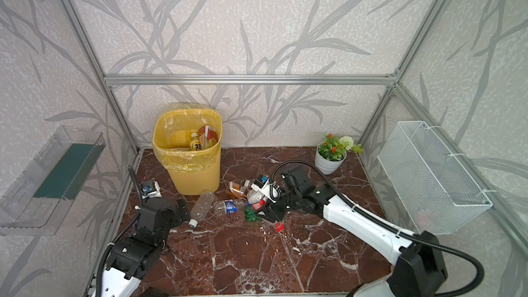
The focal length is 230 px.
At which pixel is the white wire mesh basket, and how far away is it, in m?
(442, 195), 0.632 m
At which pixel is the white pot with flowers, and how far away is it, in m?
(330, 154), 1.052 m
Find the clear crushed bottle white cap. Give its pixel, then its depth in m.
(202, 207), 0.951 m
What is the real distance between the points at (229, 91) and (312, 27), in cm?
39.3
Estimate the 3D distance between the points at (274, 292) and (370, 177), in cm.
75.0
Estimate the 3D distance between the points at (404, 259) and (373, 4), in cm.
81.3
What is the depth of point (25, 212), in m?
0.631
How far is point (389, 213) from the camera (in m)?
1.039
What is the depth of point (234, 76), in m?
0.960
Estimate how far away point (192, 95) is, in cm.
103.6
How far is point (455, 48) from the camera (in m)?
0.729
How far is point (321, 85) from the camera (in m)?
1.015
